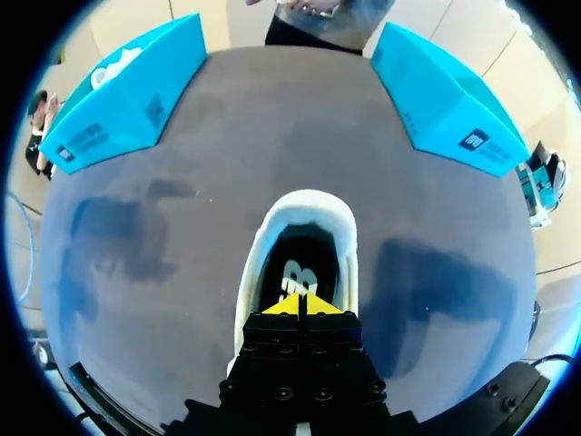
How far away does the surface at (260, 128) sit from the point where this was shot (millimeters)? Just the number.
232

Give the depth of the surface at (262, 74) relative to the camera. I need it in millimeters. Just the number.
271

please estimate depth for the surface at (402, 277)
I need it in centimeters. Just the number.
20.2

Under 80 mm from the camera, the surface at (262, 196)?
No

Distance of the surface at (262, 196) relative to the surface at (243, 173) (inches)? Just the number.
1.5

